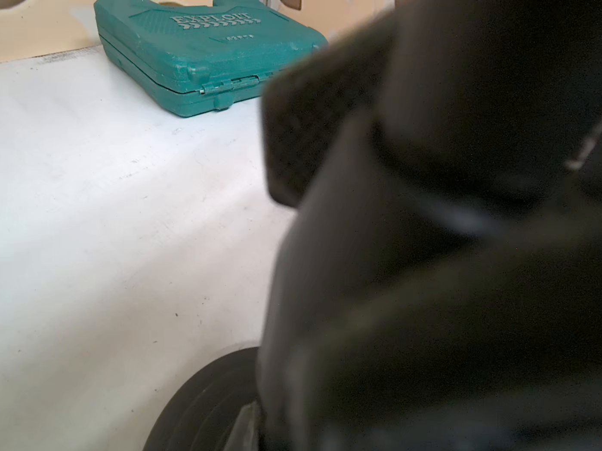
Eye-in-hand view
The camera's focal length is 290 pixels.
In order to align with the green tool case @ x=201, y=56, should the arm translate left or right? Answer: Left.
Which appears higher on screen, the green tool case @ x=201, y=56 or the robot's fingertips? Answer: The green tool case @ x=201, y=56.
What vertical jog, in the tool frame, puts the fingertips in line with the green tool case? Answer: Up by 127 millimetres.
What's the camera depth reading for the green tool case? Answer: Approx. 290 millimetres.
